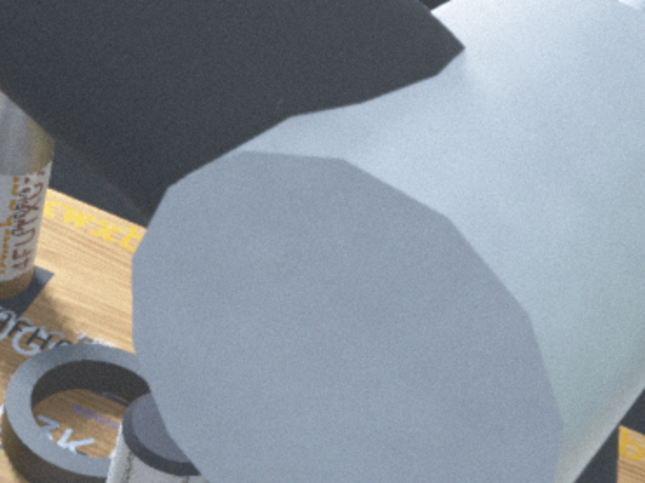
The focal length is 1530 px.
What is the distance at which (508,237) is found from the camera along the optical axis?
0.261 meters

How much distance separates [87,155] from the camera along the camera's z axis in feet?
0.999

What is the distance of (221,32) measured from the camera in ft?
0.924

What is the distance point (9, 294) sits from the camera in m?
0.930

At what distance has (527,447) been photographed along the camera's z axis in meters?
0.266

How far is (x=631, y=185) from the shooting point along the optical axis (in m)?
0.292

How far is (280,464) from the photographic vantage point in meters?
0.301
